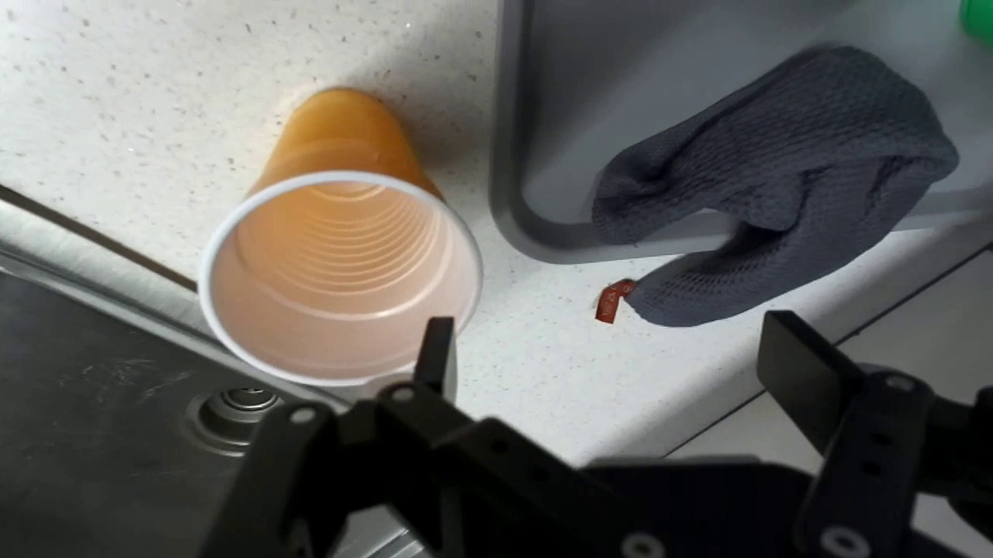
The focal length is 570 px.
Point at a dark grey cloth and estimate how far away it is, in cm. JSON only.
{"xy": [783, 163], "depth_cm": 27.2}
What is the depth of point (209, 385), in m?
0.537
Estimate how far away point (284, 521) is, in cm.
8.1
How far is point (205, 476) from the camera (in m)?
0.607
